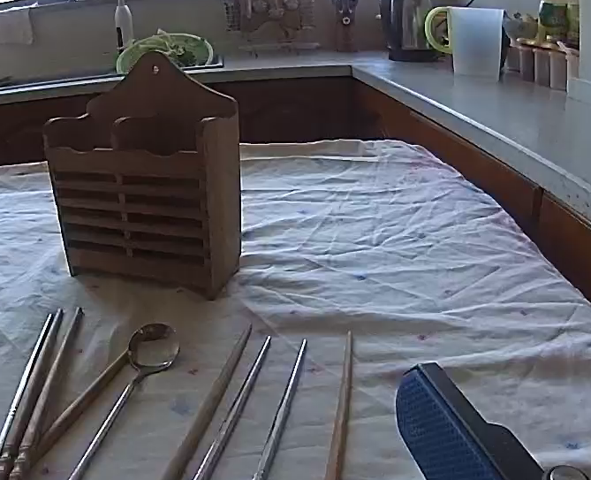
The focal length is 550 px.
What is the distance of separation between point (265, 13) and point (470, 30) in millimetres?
821

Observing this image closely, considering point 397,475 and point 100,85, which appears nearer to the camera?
point 397,475

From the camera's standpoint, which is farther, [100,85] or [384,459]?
[100,85]

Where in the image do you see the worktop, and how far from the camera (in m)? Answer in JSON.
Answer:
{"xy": [465, 237], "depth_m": 0.507}

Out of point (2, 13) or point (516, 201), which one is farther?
point (2, 13)

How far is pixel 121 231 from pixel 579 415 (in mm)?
362

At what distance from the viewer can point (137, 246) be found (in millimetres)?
423

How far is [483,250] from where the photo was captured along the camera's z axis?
0.480 metres

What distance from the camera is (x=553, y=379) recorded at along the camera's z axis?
0.318 metres

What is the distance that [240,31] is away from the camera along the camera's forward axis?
1704 mm

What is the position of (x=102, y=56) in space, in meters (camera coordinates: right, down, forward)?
(-0.680, -0.666, 1.795)

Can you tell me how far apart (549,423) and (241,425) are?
18.0cm

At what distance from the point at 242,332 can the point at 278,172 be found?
0.354 meters

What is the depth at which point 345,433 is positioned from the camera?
0.287 metres

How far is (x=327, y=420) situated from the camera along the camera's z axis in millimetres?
298

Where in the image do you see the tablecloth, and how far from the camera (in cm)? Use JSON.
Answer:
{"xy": [421, 308], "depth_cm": 40.4}

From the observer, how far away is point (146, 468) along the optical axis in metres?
0.257

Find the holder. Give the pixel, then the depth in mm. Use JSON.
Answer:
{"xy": [147, 193], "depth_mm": 401}

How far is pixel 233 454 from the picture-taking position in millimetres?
272

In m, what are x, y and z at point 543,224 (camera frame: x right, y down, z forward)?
(0.296, -0.014, 0.596)
